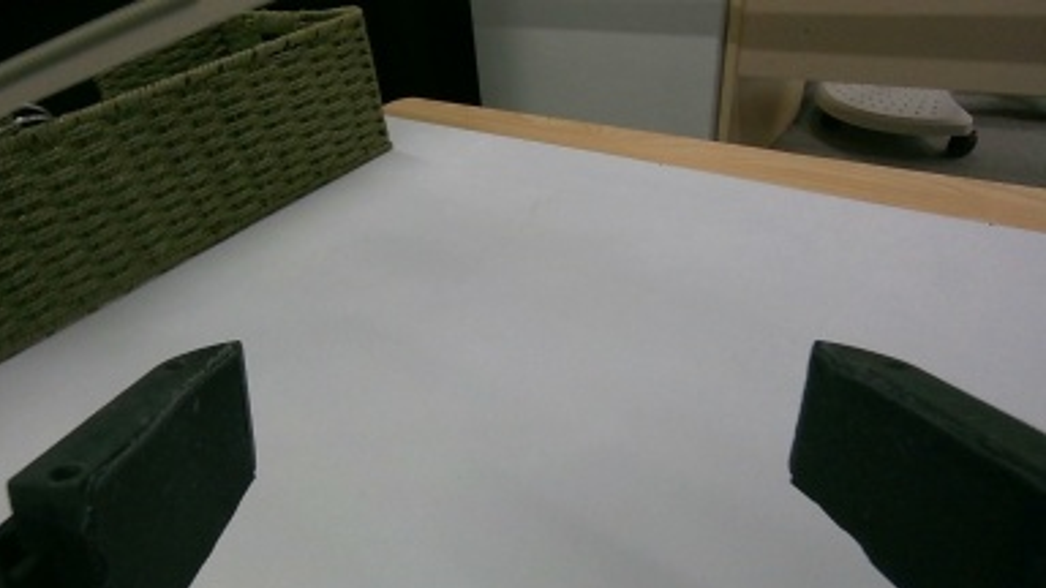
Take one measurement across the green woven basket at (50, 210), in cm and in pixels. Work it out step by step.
Real span ≈ 11.7 cm
Edges: (98, 101), (174, 264)
Span in pixels = √((174 − 98)² + (264 − 101)²) = 180 px
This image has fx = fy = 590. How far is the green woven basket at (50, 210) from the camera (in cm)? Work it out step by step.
Distance = focal length × real span / span in pixels = 590 × 11.7 / 180 = 38.4 cm
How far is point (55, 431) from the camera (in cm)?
31.9
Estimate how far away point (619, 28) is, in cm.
144.6
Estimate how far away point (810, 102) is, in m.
1.84
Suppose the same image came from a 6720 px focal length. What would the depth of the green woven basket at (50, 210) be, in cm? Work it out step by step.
Distance = focal length × real span / span in pixels = 6720 × 11.7 / 180 = 436.8 cm
